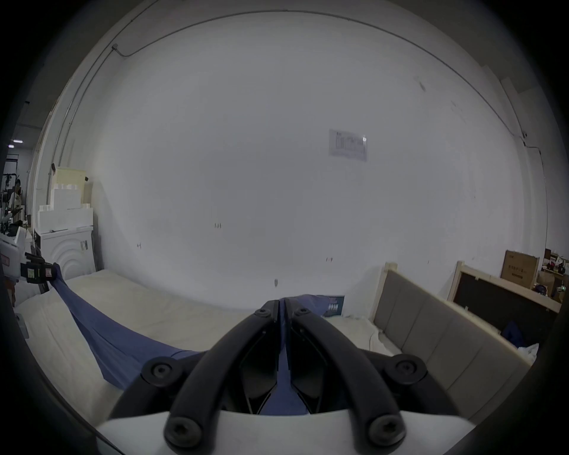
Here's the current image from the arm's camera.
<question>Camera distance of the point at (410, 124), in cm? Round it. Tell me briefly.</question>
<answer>Along the camera's viewing axis, the point at (410, 124) is 77 centimetres out.</answer>
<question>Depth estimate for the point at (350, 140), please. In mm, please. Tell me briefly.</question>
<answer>The point at (350, 140) lies at roughly 804 millimetres from the camera.</answer>
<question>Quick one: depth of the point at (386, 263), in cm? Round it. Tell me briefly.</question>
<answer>The estimated depth of the point at (386, 263) from the camera is 83 centimetres.</answer>
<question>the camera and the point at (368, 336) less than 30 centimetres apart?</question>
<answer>No</answer>
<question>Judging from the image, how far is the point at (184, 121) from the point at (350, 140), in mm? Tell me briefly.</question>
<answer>Straight-line distance, the point at (184, 121) to the point at (350, 140): 1025 millimetres.</answer>
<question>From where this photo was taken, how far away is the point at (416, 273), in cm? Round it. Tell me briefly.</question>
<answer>The estimated depth of the point at (416, 273) from the camera is 86 centimetres.</answer>
